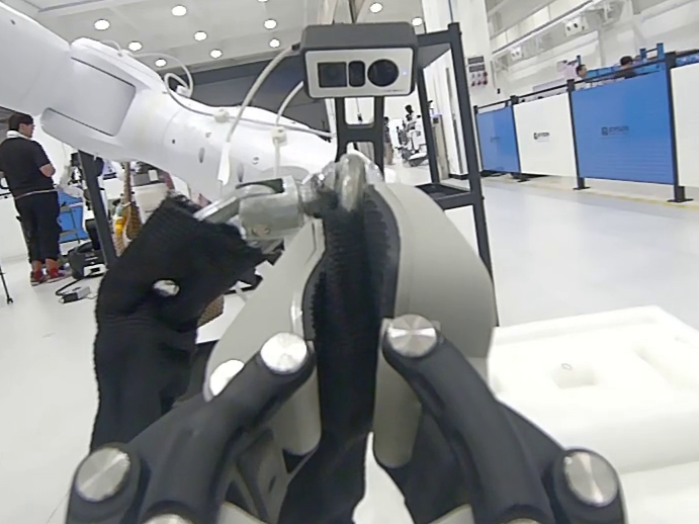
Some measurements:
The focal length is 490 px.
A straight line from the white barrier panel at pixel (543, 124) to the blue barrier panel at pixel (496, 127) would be eighty-two centimetres long.
